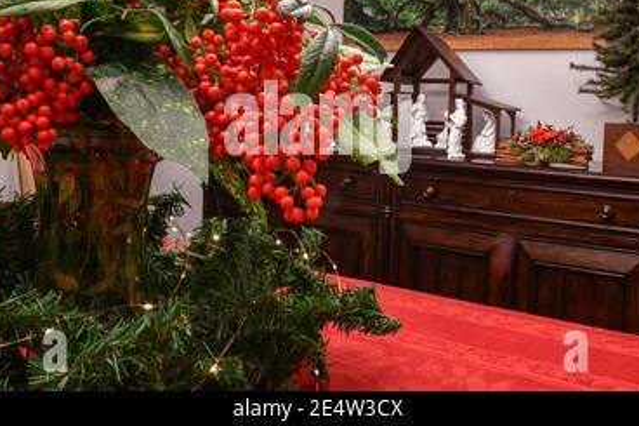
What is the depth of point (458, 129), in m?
2.88
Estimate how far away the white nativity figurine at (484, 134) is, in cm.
295.3
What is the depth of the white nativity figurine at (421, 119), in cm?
310.0
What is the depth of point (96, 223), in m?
0.74
